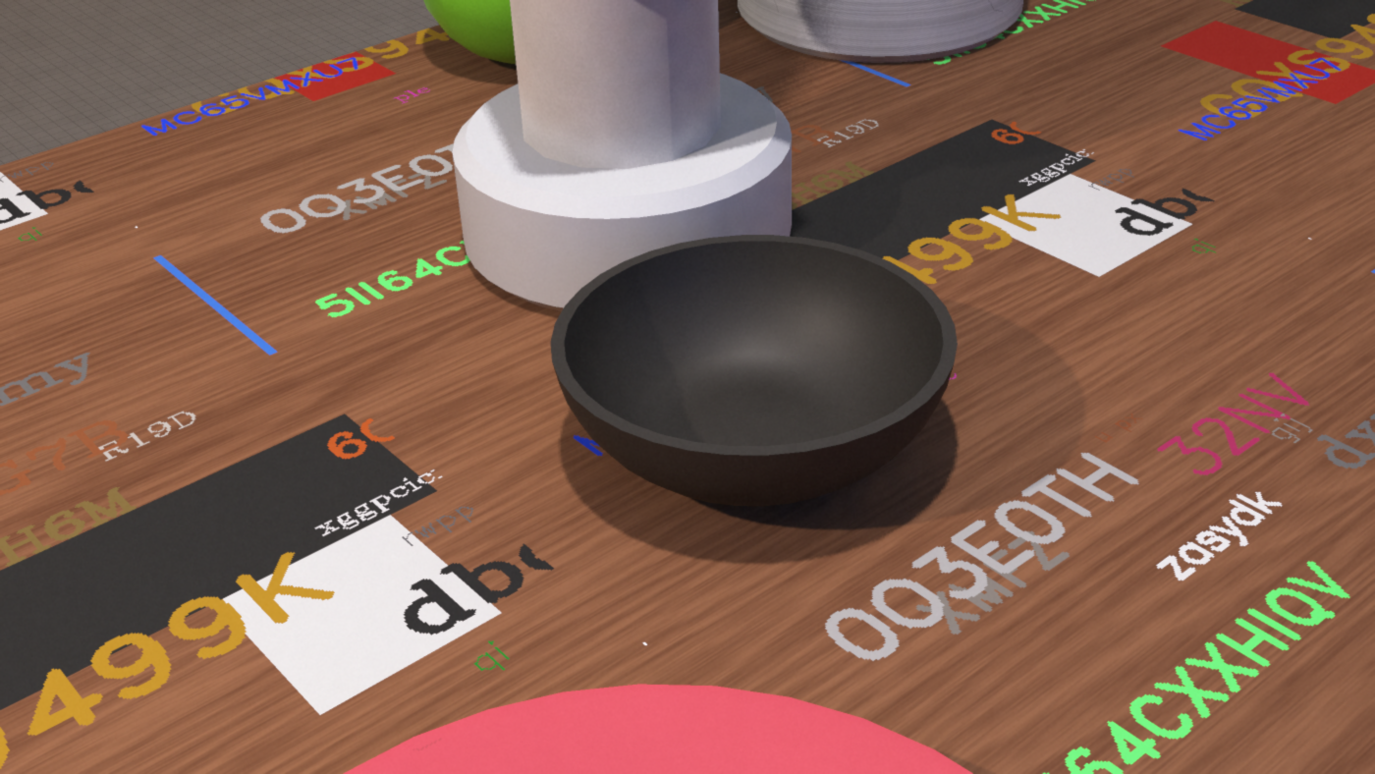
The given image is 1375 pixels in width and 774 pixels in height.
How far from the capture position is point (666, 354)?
38.1cm

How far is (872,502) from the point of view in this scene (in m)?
0.347

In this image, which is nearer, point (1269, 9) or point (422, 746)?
point (422, 746)

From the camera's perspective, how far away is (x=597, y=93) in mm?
395

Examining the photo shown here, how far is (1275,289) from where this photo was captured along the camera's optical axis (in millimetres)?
414

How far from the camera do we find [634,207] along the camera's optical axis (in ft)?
1.291

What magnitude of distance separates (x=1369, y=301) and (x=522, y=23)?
0.227m

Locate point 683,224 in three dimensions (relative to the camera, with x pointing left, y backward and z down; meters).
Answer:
(0.001, -0.397, -0.041)

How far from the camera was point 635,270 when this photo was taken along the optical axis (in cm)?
37.6

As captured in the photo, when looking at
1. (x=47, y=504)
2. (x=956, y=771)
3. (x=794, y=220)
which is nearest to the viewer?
(x=956, y=771)

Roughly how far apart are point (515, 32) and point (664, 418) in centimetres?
11.0

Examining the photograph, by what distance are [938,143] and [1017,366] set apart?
0.406 feet

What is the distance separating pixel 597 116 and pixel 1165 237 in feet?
0.529

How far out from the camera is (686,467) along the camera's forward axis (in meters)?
0.319

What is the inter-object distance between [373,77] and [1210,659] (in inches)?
14.06

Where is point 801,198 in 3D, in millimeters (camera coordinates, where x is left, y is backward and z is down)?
(-33, -464, -55)

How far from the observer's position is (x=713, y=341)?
38.6cm

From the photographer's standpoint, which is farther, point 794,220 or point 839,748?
point 794,220

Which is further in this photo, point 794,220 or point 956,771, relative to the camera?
point 794,220

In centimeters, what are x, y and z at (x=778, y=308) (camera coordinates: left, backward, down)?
(-2.2, -38.6, -1.9)

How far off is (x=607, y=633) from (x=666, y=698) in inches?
1.58

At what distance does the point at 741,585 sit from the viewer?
1.071ft

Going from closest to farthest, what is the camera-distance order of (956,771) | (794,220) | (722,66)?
(956,771), (794,220), (722,66)
